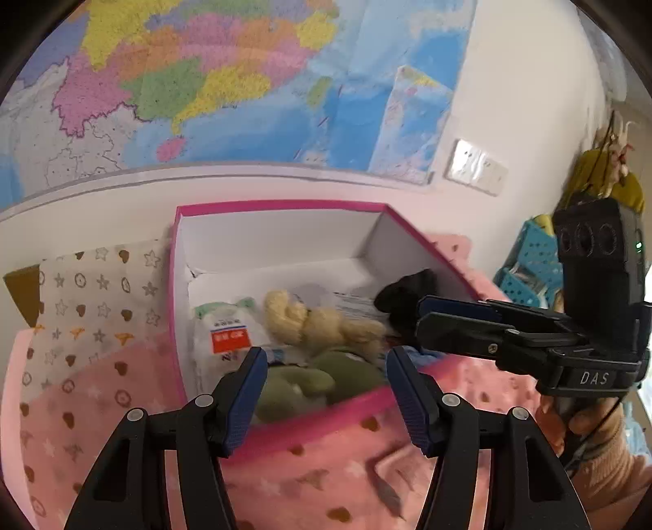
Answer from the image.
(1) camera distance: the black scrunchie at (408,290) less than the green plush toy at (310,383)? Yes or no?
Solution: No
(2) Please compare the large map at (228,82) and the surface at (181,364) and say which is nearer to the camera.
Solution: surface at (181,364)
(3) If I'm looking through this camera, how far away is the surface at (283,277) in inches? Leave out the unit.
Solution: 13.6
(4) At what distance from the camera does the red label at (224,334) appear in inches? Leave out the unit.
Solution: 8.8
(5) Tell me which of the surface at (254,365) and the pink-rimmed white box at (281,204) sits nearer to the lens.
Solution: surface at (254,365)
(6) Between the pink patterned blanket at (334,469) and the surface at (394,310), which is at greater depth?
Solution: surface at (394,310)
